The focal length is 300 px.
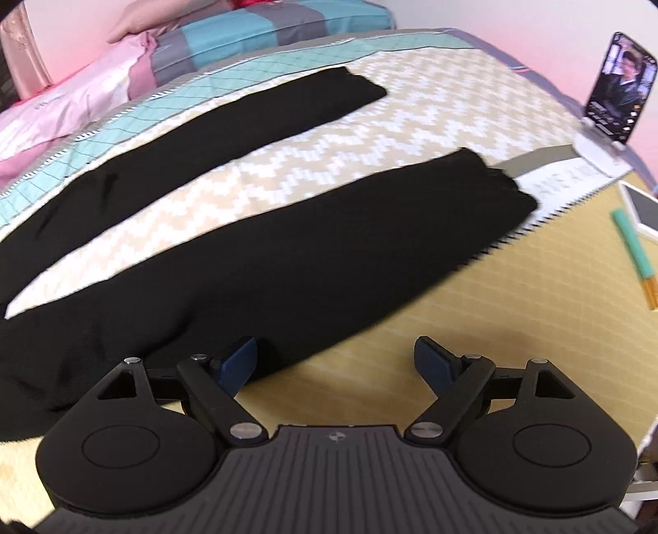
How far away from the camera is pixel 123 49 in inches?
25.69

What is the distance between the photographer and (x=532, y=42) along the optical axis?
16.70 inches

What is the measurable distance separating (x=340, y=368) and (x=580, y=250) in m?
0.204

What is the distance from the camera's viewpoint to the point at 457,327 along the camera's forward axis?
0.164m

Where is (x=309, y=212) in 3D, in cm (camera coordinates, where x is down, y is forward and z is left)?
(-3.7, 20.3, 1.8)

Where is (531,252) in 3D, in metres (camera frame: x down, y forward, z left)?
(-0.012, 0.187, -0.139)

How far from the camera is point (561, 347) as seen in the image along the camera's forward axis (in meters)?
0.149

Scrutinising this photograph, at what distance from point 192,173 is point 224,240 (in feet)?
0.332

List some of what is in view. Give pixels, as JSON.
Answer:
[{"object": "tablet", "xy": [642, 209]}, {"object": "teal pen", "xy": [635, 258]}, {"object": "white stand", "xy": [599, 152]}]

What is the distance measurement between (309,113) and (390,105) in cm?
8.5

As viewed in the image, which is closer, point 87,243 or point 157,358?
point 157,358

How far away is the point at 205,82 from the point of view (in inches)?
13.67

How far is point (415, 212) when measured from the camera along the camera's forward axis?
19.7cm

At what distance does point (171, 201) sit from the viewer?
0.761 feet

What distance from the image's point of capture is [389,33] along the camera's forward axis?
426 millimetres

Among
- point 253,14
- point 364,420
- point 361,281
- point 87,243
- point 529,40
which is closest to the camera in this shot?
point 364,420

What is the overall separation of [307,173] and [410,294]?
0.426ft

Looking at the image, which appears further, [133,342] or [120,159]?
[120,159]
